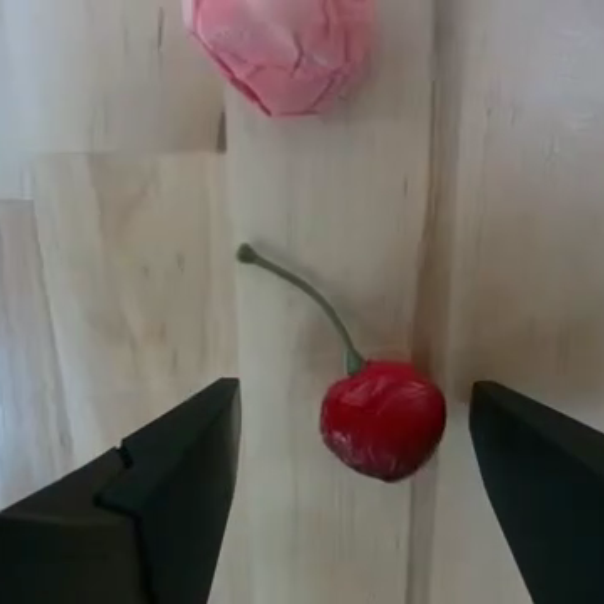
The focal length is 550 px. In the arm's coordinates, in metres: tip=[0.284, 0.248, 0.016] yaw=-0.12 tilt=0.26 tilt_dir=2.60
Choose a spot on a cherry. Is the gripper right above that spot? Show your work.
Cherry: at (383, 418)
Spot straight below the gripper: (358, 401)
Gap right in the image ≈ 0.005 m
Gap up in the image ≈ 0.001 m
Image right, in the arm's axes = (cos(yaw), sin(yaw)) = (cos(-0.12), sin(-0.12)) = (0.993, -0.120)
Image up, in the arm's axes = (-sin(yaw), cos(yaw)) = (0.120, 0.993)
Move = gap right * image right + gap up * image up = 0.005 * (0.993, -0.120) + 0.001 * (0.120, 0.993) = (0.005, 0.000) m
Goal = tip + move = (0.284, 0.248) + (0.005, 0.000) = (0.289, 0.248) m
Distance to move = sqrt(0.005^2 + 0.000^2) = 0.005 m
Lined up (within 0.02 m)? 0.005 < 0.02, so yes
